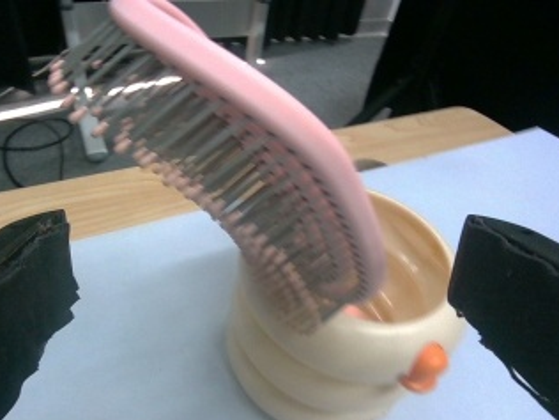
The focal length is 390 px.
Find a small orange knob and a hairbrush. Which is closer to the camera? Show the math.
Small orange knob: at (418, 381), depth ≈ 14.2 cm
Hairbrush: at (229, 139), depth ≈ 7.7 cm
Compare the depths: 7.7 < 14.2
Closer: hairbrush
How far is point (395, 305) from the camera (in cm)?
20.3
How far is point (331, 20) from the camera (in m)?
2.21
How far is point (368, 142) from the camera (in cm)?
45.3
